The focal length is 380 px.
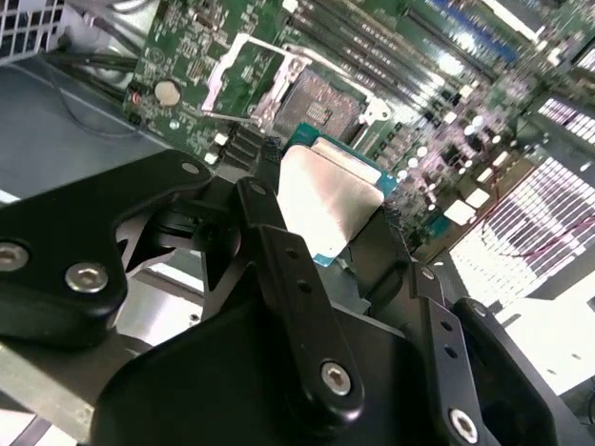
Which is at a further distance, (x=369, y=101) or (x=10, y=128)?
(x=369, y=101)

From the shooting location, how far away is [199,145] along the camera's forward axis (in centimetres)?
33.2

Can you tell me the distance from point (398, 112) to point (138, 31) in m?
0.218

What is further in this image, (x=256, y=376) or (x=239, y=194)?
(x=239, y=194)

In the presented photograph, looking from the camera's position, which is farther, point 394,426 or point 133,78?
point 133,78

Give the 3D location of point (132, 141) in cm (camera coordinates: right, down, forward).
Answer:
(-13.3, -6.6, 30.3)

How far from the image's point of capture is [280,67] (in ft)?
0.919

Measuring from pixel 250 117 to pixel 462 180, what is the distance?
195 millimetres

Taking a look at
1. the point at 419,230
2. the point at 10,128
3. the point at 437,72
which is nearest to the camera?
the point at 10,128

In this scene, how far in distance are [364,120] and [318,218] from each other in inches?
7.42

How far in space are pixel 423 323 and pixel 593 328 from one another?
529 millimetres

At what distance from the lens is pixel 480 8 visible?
0.703 feet

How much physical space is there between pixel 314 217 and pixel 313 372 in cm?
9.3

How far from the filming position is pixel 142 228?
0.092 meters

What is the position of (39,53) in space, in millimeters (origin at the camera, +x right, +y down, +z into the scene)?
(-195, -128, 280)

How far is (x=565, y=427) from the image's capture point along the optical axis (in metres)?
0.080

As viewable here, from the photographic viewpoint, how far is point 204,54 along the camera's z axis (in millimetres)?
291

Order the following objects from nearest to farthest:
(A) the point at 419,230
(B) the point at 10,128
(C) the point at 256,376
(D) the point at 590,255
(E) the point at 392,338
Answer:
(C) the point at 256,376 < (E) the point at 392,338 < (D) the point at 590,255 < (B) the point at 10,128 < (A) the point at 419,230

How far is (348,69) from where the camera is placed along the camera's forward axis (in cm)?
29.3

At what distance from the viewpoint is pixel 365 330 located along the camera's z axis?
0.085m

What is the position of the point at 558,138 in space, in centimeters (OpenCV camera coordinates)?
(19.1, -6.2, 27.5)

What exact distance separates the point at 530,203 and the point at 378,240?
218mm

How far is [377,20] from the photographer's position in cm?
27.5
